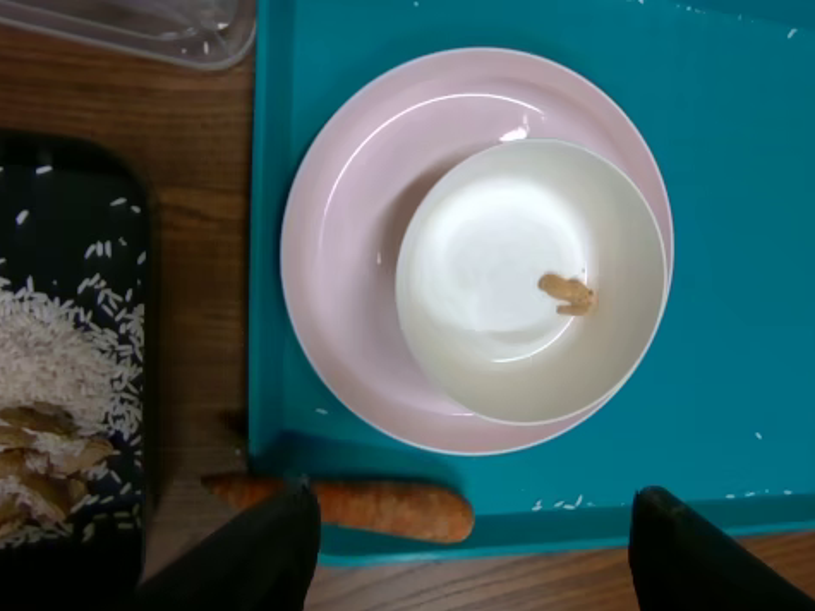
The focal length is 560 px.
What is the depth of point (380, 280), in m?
0.258
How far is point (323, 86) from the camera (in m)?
0.246
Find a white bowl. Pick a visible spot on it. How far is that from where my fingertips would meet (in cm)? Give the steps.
Where the fingertips would meet: at (471, 507), depth ≈ 9.5 cm
White bowl: at (534, 211), depth ≈ 27.0 cm
Forward = object depth - fingertip depth = 27.0 - 9.5 = 17.5 cm
Right of the fingertips ≈ 2.9 cm
Down from the fingertips ≈ -8.1 cm
Straight-line distance = sqrt(forward^2 + right^2 + down^2) = sqrt(17.5^2 + 2.9^2 + (-8.1)^2) = 19.5 cm
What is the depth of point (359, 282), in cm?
25.3
